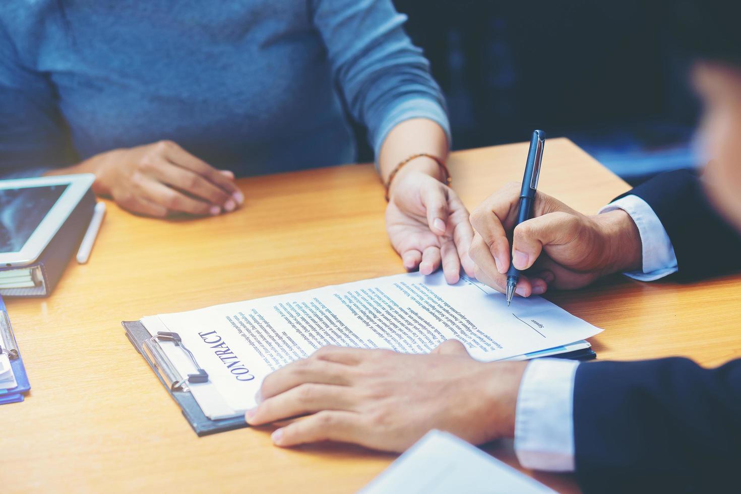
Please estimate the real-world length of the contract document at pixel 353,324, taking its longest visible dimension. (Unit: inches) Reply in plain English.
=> End to end, the contract document at pixel 353,324 spans about 12 in.
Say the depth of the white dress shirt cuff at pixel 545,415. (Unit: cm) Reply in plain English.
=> From the lens, the white dress shirt cuff at pixel 545,415 is about 58 cm away.
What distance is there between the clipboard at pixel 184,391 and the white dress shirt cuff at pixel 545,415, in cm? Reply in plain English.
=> distance from the clipboard at pixel 184,391 to the white dress shirt cuff at pixel 545,415 is roughly 22 cm
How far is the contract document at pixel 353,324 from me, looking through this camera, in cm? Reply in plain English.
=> The camera is separated from the contract document at pixel 353,324 by 69 cm.
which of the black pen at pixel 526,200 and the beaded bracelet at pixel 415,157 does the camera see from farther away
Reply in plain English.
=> Checking the black pen at pixel 526,200 against the beaded bracelet at pixel 415,157, the farther from the camera turns out to be the beaded bracelet.
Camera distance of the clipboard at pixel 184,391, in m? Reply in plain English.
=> The clipboard at pixel 184,391 appears at a camera distance of 0.63 m.
